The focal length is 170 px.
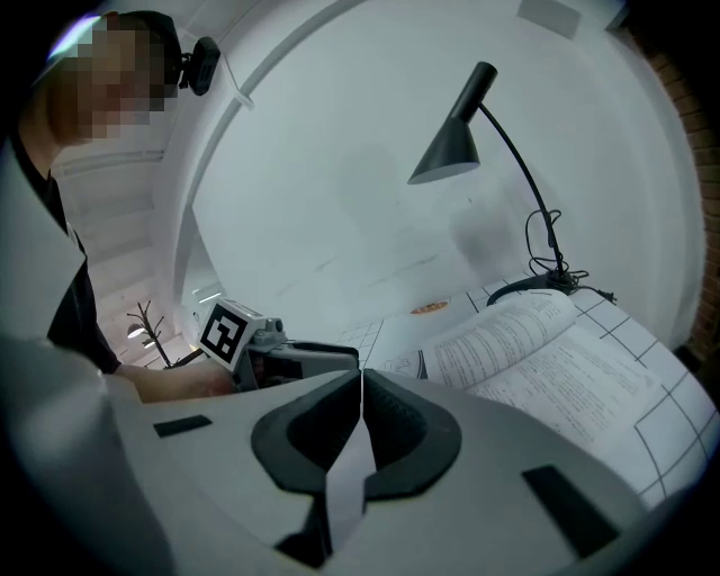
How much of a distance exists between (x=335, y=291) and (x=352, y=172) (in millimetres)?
459

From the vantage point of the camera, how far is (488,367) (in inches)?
7.60

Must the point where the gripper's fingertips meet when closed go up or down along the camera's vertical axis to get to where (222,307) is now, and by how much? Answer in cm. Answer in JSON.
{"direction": "up", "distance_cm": 2.9}

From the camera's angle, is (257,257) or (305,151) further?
(257,257)

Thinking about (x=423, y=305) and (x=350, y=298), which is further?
(x=350, y=298)

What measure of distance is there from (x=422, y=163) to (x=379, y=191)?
0.25 m

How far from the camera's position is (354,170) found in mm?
509

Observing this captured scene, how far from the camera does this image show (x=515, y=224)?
1.244 feet

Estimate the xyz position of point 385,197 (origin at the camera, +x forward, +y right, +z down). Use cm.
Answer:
(50.7, 7.5, -28.6)

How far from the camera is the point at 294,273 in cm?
76.8

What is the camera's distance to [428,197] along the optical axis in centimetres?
45.9

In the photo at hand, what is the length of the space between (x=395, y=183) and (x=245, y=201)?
788 mm

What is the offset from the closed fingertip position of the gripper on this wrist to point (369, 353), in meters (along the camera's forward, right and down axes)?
(0.353, 0.028, 0.137)

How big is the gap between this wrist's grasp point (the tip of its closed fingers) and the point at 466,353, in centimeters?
20.7

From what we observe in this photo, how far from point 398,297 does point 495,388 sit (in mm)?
438

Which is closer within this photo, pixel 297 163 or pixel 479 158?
pixel 479 158

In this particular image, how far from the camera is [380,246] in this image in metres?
0.57

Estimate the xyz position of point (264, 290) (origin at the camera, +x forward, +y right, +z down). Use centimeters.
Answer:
(90.8, -56.3, 2.6)

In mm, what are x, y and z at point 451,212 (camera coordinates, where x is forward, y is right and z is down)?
(447, 266, -221)

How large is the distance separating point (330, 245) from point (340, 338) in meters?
0.37

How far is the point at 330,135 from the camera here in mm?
490

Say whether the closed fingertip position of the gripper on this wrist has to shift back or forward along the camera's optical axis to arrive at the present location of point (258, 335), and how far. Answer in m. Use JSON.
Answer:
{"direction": "forward", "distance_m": 0.068}

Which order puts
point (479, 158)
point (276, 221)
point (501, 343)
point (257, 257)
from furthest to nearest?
1. point (257, 257)
2. point (276, 221)
3. point (479, 158)
4. point (501, 343)

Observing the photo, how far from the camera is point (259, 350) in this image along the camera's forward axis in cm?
16.0

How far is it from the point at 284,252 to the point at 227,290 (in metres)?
0.80

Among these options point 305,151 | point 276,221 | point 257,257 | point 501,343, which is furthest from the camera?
point 257,257

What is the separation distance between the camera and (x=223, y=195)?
817 mm
